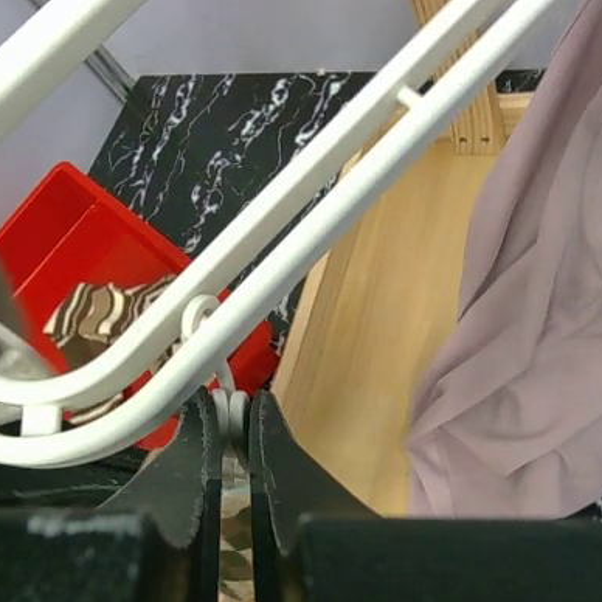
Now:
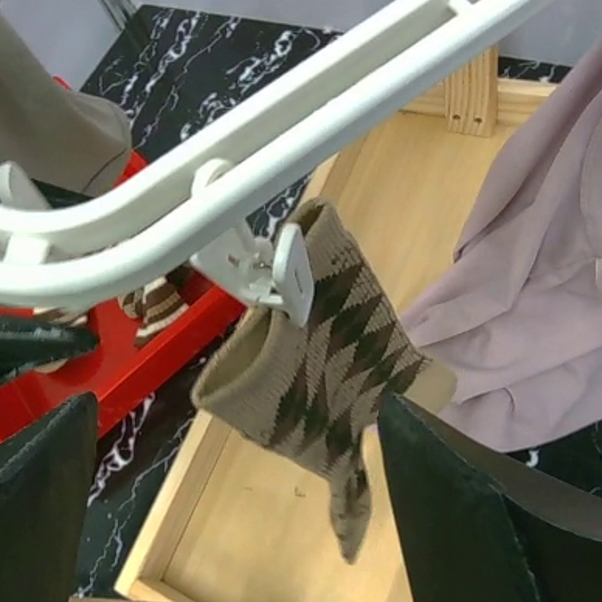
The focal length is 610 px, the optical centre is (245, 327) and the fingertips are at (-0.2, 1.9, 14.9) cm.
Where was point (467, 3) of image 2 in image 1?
[416, 96]
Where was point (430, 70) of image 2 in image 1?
[389, 171]
